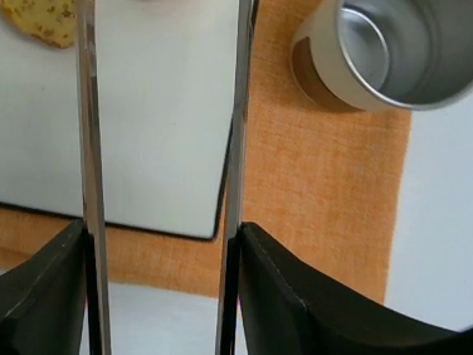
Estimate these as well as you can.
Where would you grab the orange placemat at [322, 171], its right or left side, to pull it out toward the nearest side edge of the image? right
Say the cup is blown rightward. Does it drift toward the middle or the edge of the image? the edge
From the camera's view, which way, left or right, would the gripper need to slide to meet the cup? right
